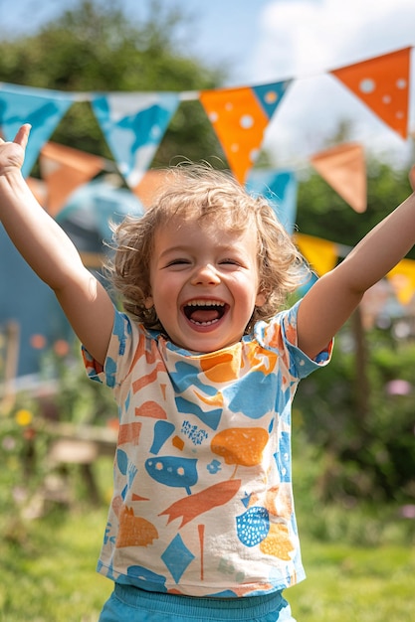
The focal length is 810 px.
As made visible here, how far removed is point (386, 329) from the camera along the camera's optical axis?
7973 mm

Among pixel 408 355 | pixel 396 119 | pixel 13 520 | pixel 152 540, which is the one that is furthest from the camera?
pixel 408 355

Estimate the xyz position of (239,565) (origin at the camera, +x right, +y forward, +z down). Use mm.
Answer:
(67, 1700, 535)

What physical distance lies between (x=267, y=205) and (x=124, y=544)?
905 millimetres

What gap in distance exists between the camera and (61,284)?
1768 millimetres

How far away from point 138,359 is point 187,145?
41.4ft

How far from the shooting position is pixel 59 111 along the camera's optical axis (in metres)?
3.23

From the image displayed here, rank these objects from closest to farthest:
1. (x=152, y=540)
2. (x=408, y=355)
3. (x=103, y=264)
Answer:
(x=152, y=540) < (x=103, y=264) < (x=408, y=355)

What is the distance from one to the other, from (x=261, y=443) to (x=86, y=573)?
2.88m

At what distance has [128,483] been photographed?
5.92 feet

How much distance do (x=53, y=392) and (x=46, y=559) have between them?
2.43m

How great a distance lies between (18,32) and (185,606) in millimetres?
16087

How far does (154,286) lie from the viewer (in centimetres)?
190

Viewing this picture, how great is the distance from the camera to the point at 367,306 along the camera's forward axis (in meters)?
7.85

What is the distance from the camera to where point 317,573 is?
453 centimetres

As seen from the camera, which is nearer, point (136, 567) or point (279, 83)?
point (136, 567)

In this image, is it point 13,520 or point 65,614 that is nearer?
point 65,614

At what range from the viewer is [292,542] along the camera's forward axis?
1.79 metres

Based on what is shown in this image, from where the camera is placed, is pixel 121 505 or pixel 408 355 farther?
pixel 408 355

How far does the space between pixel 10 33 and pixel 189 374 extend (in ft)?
51.6

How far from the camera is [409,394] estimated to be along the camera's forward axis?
6664 mm

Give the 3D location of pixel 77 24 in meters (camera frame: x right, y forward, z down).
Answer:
(-2.65, 16.48, -5.83)

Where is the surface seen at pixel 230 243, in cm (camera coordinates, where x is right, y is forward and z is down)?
(5, 187, -16)
